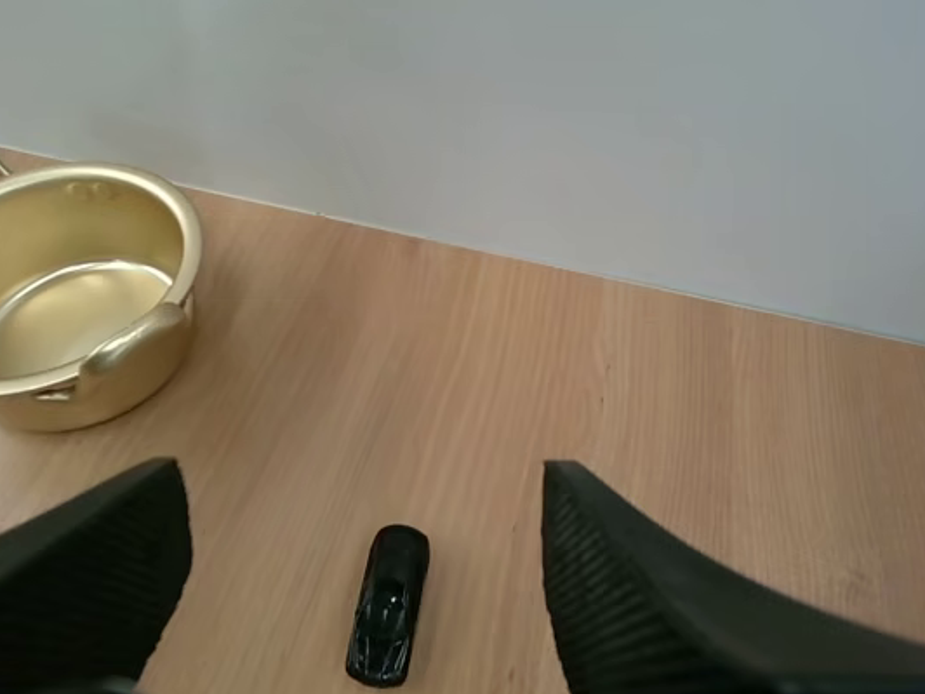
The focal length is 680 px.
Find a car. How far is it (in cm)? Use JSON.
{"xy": [386, 604], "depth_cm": 29.5}
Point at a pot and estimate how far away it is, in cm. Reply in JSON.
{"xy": [39, 296], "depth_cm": 40.9}
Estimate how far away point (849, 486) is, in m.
0.358
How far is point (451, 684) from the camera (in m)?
0.292
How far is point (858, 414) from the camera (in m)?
0.387
